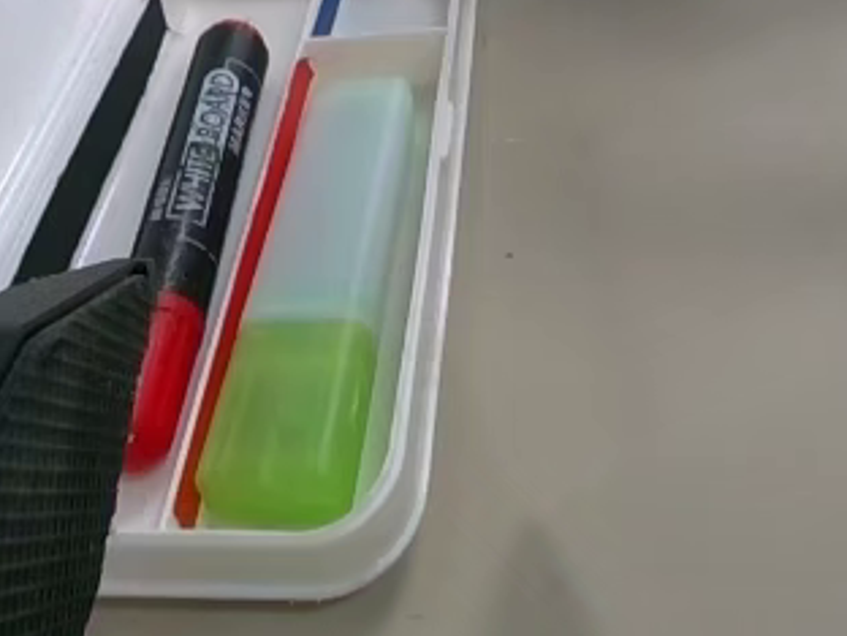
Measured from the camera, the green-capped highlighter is 18.4 cm away.
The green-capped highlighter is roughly 2.6 cm across.
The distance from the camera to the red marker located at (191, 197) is 23.1 cm.
